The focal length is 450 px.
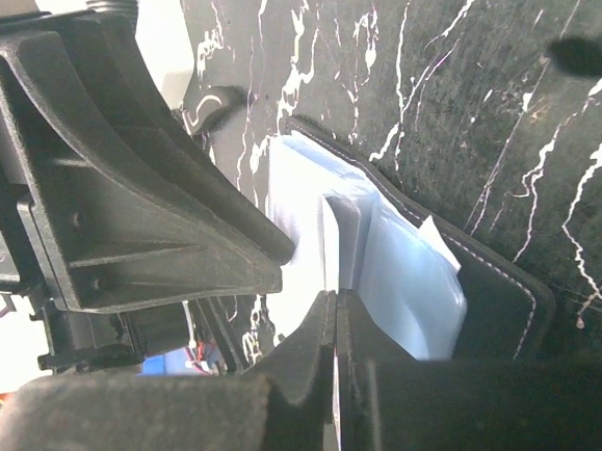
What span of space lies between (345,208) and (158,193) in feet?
0.22

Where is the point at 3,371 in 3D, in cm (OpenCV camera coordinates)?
(-24.7, 12.2, 39.4)

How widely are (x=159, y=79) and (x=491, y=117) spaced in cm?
30.3

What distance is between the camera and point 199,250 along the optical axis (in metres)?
0.18

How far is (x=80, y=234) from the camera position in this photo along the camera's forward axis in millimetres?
174

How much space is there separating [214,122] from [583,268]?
277 mm

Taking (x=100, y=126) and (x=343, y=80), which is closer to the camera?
(x=100, y=126)

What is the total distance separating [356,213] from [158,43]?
282 mm

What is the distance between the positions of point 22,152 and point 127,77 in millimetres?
49

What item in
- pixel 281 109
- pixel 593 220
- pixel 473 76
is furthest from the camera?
pixel 281 109

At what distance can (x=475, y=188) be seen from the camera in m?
0.13

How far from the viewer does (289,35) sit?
0.22 metres

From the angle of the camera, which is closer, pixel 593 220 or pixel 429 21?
pixel 593 220

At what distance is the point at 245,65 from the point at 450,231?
0.18 m

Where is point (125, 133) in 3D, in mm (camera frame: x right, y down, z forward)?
(-66, -35, 179)

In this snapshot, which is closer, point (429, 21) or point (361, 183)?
point (429, 21)

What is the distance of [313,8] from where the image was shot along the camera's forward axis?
0.19 metres

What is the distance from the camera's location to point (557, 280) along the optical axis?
0.368ft

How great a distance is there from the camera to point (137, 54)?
0.625ft

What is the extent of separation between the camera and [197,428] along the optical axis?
0.101ft

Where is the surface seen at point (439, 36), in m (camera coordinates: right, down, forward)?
(0.042, -0.057, 0.134)

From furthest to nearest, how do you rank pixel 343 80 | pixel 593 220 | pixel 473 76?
pixel 343 80 → pixel 473 76 → pixel 593 220

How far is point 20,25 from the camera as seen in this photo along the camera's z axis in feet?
0.50
